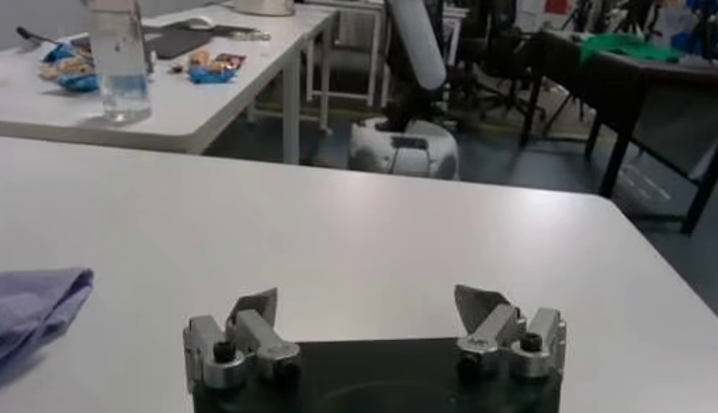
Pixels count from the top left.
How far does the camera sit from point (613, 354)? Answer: 13.7 inches
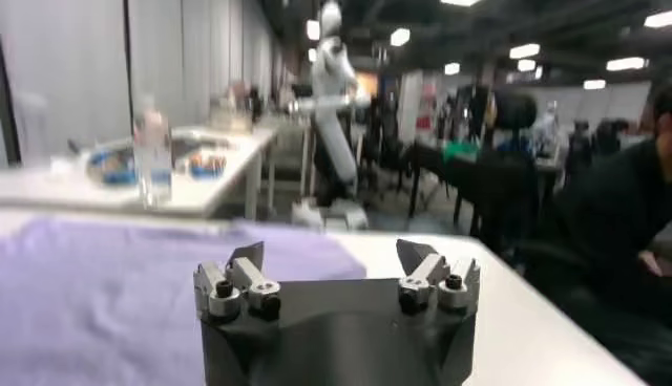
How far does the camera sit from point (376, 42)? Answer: 177.2 inches
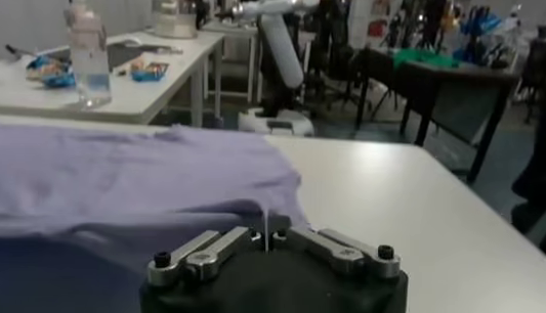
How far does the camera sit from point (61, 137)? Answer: 23.0 inches
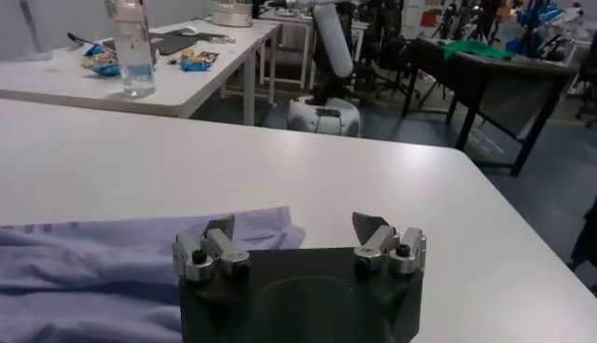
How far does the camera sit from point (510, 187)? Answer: 84.8 inches
